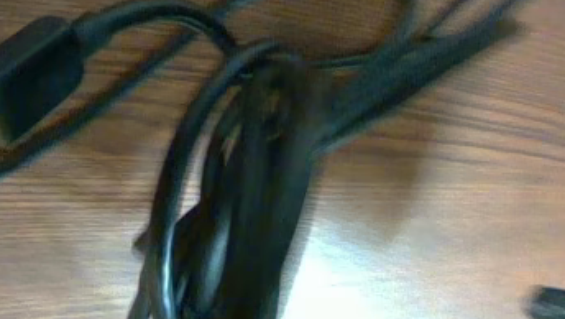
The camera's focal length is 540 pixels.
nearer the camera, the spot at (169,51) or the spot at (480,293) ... the spot at (169,51)
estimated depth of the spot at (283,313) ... 0.255m
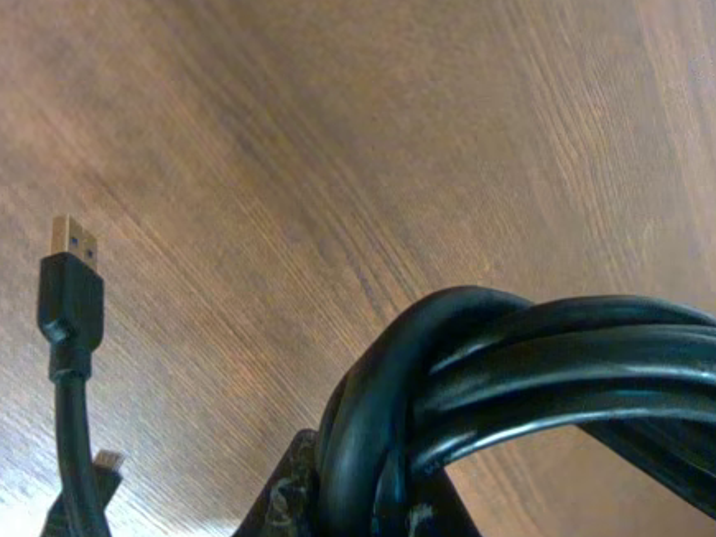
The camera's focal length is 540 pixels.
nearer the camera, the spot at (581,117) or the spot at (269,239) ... the spot at (269,239)
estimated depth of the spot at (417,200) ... 0.320m
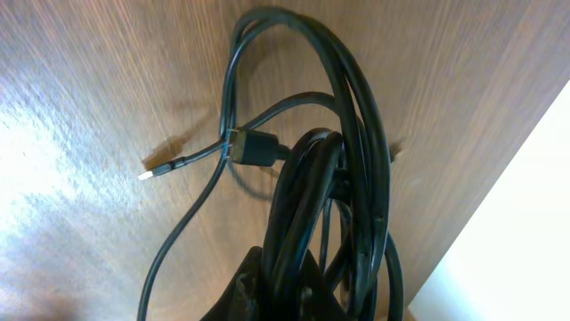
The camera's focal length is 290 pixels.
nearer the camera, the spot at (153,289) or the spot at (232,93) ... the spot at (232,93)
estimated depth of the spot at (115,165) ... 0.229m
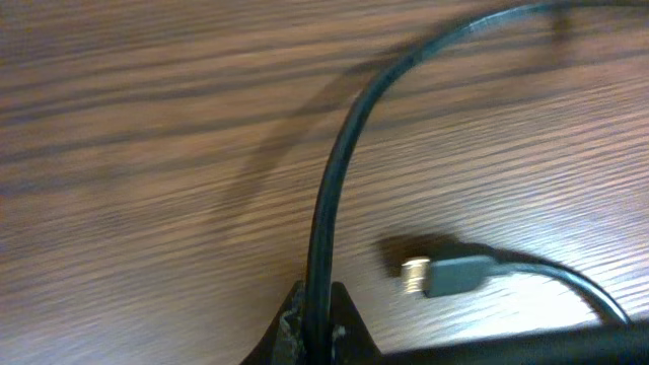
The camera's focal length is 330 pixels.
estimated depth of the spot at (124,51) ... 0.099m
